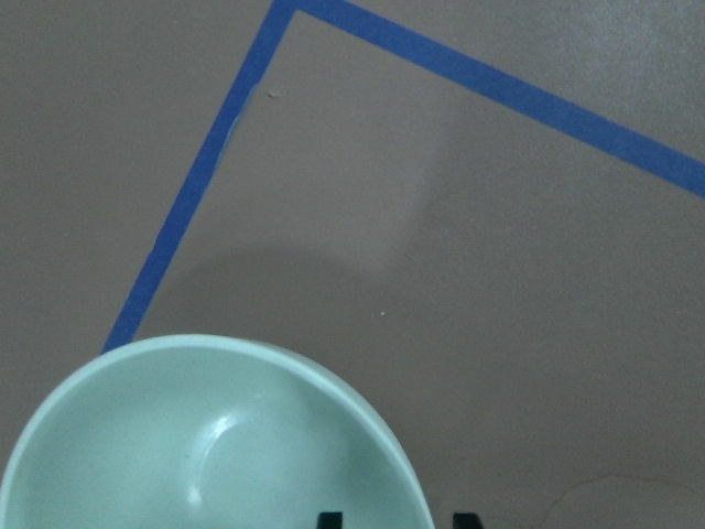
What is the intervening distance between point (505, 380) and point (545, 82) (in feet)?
0.34

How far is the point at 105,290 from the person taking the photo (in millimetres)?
207

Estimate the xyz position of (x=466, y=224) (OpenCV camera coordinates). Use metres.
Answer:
(0.040, -0.014, 0.180)

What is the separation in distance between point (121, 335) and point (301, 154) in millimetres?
104

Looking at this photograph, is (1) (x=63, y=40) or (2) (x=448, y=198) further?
(1) (x=63, y=40)

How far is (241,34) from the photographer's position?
0.637 ft

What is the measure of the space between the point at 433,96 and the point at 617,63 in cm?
6.1

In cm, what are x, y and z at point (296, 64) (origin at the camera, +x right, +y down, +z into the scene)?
(-2.1, -7.4, 19.0)

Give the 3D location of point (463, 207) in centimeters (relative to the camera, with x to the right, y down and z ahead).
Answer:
(3.9, -2.0, 18.0)

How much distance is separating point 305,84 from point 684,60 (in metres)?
0.13

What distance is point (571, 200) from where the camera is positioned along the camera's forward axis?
17.3 cm

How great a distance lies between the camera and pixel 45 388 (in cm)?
21.4

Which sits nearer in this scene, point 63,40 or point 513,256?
point 513,256

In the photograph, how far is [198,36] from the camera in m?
0.20

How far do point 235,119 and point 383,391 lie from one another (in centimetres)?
11.7

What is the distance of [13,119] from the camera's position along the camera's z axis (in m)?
0.21

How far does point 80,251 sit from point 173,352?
0.09m

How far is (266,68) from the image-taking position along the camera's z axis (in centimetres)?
19.3

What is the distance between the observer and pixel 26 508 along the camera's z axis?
153 mm

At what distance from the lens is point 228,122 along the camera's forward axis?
196mm

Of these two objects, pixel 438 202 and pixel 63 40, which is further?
pixel 63 40
